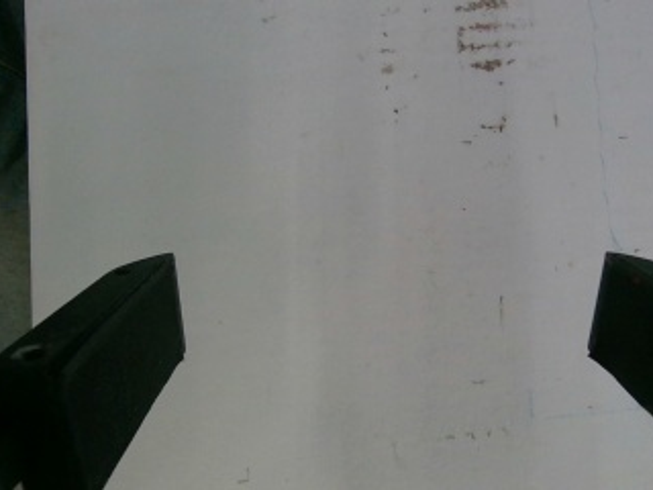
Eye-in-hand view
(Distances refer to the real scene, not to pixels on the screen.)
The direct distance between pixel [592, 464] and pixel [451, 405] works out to 8.3 centimeters.
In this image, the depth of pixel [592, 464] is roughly 22.8 centimeters.
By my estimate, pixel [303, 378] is 22.7 centimeters from the camera.
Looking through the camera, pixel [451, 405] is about 22.8 centimeters away.
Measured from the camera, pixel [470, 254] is 23.1 centimeters away.
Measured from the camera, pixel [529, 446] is 22.8 centimeters away.
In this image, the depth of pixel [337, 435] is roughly 22.6 centimeters.
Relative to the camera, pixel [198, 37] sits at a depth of 23.3 centimeters.
